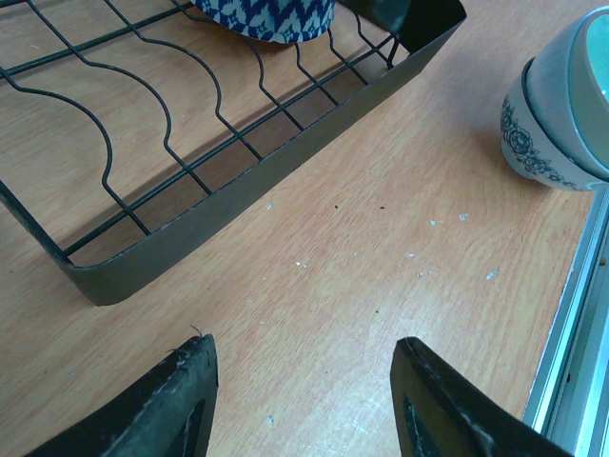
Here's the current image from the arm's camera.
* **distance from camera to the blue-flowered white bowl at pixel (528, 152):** 271 millimeters
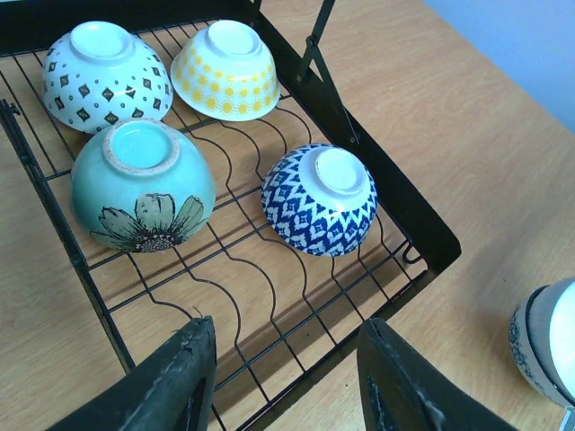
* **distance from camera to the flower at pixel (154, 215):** 262 millimeters
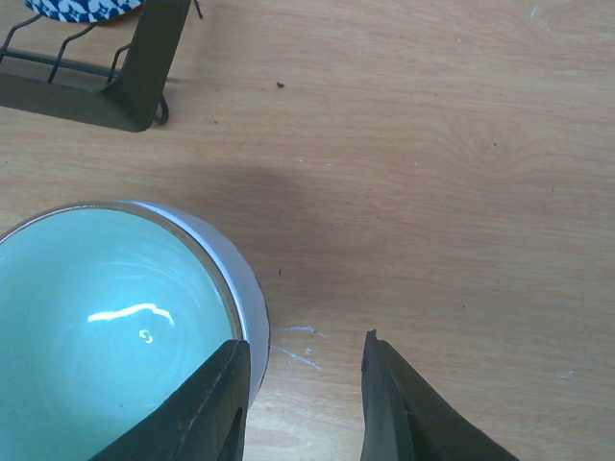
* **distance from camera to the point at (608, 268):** 244 millimeters
